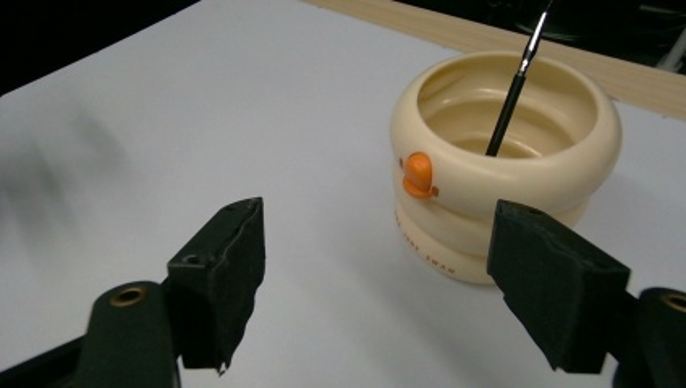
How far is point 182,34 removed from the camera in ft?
1.61

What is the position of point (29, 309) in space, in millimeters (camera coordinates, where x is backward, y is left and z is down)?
(-252, 225, 83)

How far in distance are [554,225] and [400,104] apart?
0.355 feet

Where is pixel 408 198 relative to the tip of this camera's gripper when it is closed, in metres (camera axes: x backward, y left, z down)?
(-0.072, -0.026, -0.004)

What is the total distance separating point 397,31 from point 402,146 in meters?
0.28

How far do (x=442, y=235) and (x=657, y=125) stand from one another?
216 millimetres

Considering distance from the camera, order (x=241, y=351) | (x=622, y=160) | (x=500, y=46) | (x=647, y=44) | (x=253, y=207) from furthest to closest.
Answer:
(x=647, y=44)
(x=500, y=46)
(x=622, y=160)
(x=241, y=351)
(x=253, y=207)

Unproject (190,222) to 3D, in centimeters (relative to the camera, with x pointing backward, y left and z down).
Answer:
(-27.4, 11.9, 2.2)

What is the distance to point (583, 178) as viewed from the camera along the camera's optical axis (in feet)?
0.47

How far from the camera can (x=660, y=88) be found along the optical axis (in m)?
0.31

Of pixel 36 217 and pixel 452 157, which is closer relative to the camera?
pixel 452 157

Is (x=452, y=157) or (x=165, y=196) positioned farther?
(x=165, y=196)

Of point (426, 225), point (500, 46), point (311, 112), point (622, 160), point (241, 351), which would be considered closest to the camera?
point (426, 225)

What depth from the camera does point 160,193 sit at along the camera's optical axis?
0.30 meters

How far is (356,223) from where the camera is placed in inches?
9.68

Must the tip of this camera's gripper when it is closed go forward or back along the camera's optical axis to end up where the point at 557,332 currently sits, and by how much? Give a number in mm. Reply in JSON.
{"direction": "back", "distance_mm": 39}

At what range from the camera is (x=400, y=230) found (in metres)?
0.24

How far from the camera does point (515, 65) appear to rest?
18.7 centimetres

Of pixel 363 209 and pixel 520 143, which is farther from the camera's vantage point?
pixel 363 209

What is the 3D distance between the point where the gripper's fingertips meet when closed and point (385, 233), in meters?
0.13

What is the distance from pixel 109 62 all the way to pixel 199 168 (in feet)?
0.98

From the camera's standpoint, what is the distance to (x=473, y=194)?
0.15m

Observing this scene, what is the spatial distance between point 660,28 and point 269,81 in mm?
1552

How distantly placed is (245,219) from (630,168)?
27.4 cm

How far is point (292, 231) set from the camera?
251 millimetres

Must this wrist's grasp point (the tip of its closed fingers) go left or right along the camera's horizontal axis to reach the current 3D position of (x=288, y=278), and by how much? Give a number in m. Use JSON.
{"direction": "left", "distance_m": 0.044}

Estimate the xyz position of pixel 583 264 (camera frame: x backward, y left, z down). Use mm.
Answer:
(-67, -46, 14)
